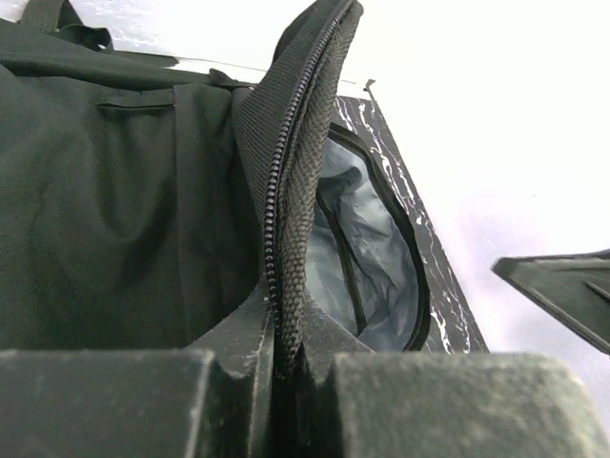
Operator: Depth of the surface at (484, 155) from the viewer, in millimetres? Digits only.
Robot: 662
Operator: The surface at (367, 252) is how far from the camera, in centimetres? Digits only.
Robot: 45.3
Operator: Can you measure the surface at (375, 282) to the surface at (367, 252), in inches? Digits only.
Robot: 1.4
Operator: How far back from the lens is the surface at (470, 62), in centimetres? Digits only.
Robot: 66.0
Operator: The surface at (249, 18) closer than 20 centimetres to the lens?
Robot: no
